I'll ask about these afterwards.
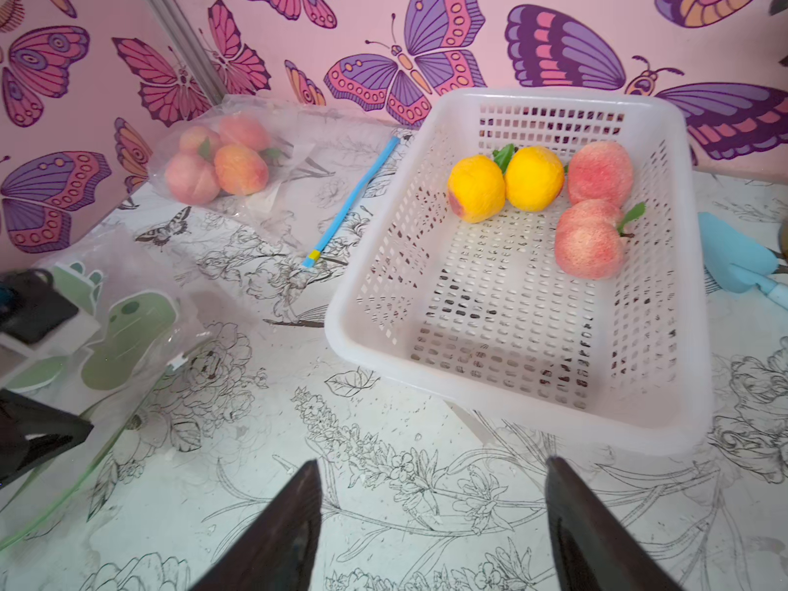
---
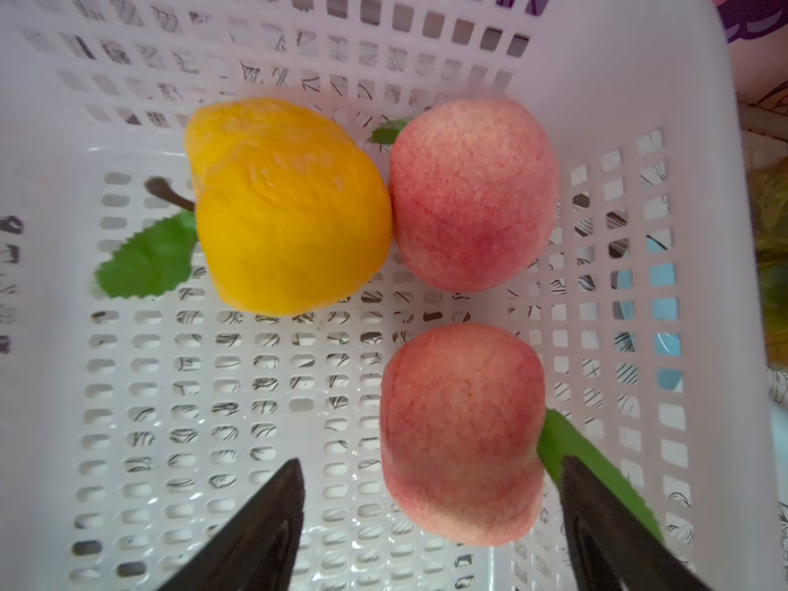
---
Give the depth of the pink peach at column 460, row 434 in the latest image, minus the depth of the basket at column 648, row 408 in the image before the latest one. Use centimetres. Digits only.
-12.6
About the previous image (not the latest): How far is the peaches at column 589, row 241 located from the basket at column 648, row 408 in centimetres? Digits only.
14.8
